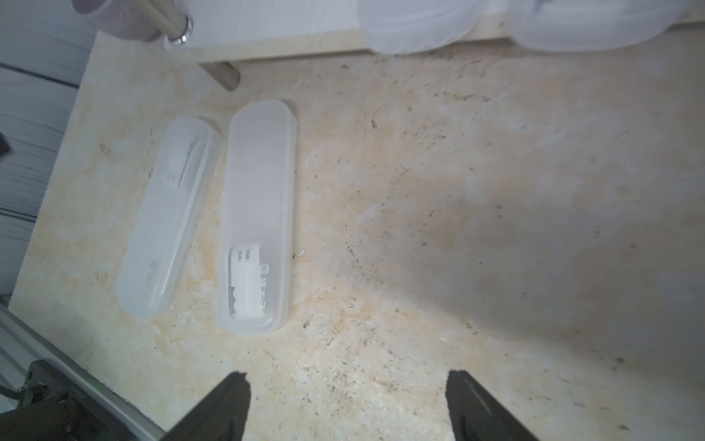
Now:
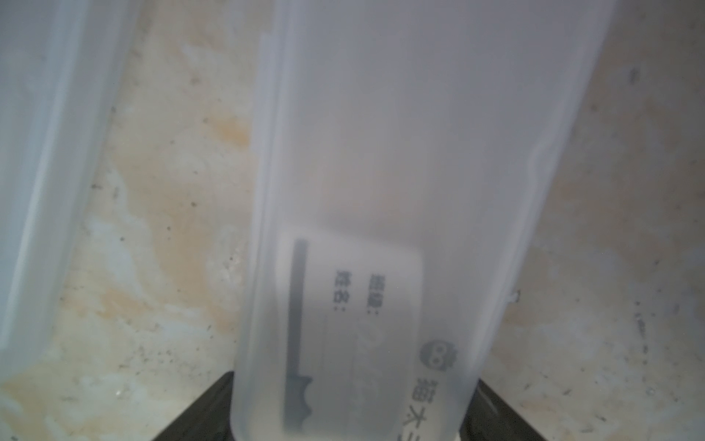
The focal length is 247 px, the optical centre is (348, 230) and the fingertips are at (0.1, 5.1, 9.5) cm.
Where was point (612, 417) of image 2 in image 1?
[358, 296]
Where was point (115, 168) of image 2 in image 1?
[194, 240]
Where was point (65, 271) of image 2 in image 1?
[179, 275]
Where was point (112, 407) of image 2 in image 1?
[185, 327]
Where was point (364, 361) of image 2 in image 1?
[247, 277]
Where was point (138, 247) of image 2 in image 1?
[198, 262]
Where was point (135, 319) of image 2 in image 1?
[195, 288]
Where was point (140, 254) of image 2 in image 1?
[198, 265]
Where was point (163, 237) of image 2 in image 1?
[204, 257]
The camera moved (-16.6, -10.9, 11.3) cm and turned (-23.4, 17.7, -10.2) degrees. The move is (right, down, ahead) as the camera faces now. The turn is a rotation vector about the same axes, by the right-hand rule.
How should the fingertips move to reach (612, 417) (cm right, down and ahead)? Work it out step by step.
Match in image 1: (358, 296)
Lens distortion: small
With the camera's turn undone = (358, 296) rotated by (23.4, -17.7, 10.2) degrees = (277, 187)
Shift in x = 277 − 612 = -335 px
Pixels from centre = 277 − 348 = -71 px
Depth = (focal length × move right − pixels from centre × move ahead) / shift = (247 × (-16.6) − (-71) × 11.3) / (-335) = (-4100.2 − (-802.3)) / (-335) = -3297.9 / (-335) = 9.8 cm
Right of the camera ≈ 10.5 cm
Down from the camera ≈ 6.9 cm
Offset = (right, down, depth) − fingertips = (10.5, 6.9, 9.8) − (0.1, 5.1, 9.5) = (10.4, 1.8, 0.3) cm
Would the fingertips close on that exact spot? no
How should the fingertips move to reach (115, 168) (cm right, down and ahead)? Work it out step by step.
Match in image 1: (194, 240)
Lens distortion: small, but non-square pixels can throw off triangulation
Depth by eye ≈ 8.0 cm
Right of the camera = (x − centre x) × depth / focal length = (115 − 348) × 8.0 / 247 = -7.5 cm
Down from the camera = (y − centre y) × depth / focal length = (168 − 230) × 8.0 / 247 = -2.0 cm
Offset = (right, down, depth) − fingertips = (-7.5, -2.0, 8.0) − (0.1, 5.1, 9.5) = (-7.6, -7.1, -1.5) cm
Would the fingertips close on that exact spot? no
